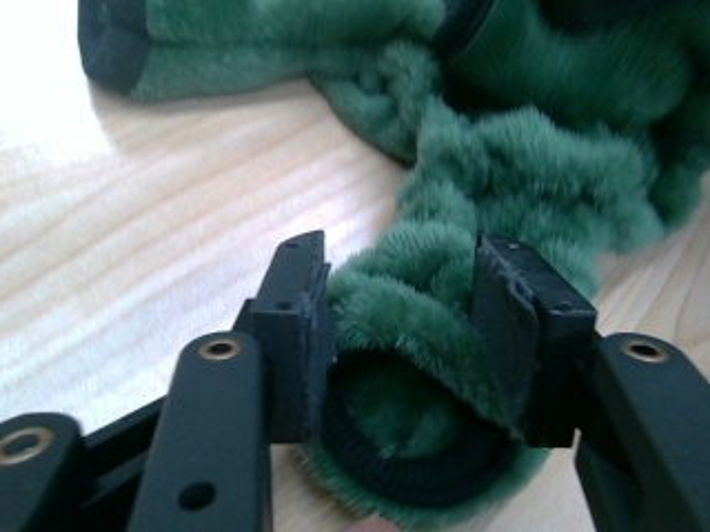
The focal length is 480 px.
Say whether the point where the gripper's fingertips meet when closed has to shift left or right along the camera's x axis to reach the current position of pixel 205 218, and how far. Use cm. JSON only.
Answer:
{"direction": "left", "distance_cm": 4.8}

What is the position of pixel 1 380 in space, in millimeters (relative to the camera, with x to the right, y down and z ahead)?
(-71, 23, 95)

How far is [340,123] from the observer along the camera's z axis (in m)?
0.158

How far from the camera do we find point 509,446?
89mm

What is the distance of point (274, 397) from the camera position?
0.233ft

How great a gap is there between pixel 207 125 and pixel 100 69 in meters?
0.032

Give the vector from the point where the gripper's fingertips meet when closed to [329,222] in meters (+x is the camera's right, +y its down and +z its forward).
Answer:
(-0.016, -0.020, 0.023)

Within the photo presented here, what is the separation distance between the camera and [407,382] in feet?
0.307

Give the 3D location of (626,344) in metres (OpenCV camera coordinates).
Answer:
(0.038, 0.011, 0.067)

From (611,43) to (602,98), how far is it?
0.014m

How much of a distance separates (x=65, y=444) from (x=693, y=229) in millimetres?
205

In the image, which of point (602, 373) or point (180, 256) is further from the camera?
point (180, 256)

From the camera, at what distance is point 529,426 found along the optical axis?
75mm

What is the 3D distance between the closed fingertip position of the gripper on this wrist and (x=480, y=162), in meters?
0.040

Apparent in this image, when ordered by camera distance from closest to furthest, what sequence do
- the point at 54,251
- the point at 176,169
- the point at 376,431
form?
1. the point at 376,431
2. the point at 54,251
3. the point at 176,169

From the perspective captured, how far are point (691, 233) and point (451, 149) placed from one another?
0.382ft

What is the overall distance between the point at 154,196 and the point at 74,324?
0.039m

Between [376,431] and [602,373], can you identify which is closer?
[602,373]

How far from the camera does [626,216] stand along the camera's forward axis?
0.135 meters

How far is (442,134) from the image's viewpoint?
12.4 centimetres

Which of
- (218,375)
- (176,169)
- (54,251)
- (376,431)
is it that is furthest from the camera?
(176,169)

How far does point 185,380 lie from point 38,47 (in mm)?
132

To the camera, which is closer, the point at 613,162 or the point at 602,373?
the point at 602,373

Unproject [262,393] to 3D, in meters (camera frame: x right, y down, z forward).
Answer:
(-0.012, 0.017, 0.062)

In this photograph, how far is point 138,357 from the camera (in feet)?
0.342

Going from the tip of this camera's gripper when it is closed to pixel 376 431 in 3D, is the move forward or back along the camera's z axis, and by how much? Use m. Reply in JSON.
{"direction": "back", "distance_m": 0.024}

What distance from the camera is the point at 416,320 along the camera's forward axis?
0.303ft
